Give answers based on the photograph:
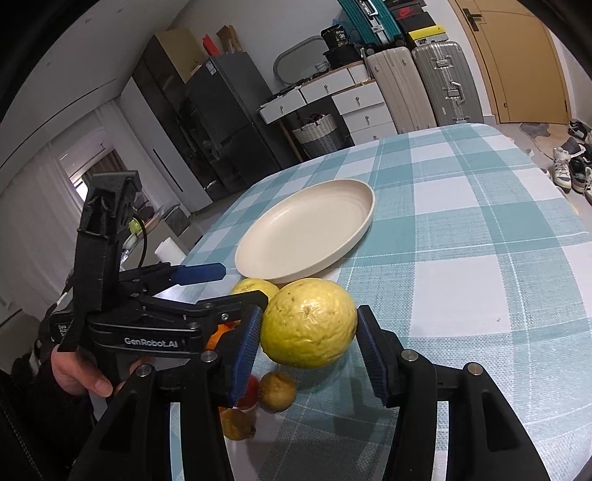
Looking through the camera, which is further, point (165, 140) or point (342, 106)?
point (165, 140)

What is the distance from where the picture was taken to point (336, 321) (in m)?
0.098

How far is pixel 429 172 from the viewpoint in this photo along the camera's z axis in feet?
0.933

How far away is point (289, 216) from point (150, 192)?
132.64 inches

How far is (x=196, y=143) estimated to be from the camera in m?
2.347

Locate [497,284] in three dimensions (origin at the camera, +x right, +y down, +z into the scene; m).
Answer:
(0.150, 0.030, 0.121)

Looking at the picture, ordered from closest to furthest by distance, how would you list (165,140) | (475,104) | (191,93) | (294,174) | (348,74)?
(294,174), (475,104), (348,74), (191,93), (165,140)

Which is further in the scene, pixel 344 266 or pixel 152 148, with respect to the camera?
pixel 152 148

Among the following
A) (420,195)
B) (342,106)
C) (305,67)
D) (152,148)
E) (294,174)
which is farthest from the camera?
(152,148)

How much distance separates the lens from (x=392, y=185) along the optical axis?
1.001ft

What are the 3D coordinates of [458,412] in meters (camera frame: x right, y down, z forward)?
(0.052, 0.055, 0.044)

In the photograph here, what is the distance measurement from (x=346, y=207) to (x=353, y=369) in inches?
8.56

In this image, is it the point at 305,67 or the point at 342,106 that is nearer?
the point at 342,106

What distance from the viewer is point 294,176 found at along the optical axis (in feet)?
1.865

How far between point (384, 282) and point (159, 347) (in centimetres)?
17.8

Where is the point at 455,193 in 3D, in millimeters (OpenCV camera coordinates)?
(187, -59, 221)

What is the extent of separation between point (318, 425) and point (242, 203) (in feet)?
1.853

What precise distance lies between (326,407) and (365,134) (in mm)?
1730

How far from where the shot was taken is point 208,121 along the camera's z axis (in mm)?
1961

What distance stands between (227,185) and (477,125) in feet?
8.729

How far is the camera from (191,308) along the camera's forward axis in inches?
4.97

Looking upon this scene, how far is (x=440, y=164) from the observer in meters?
0.287

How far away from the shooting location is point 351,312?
0.104 metres
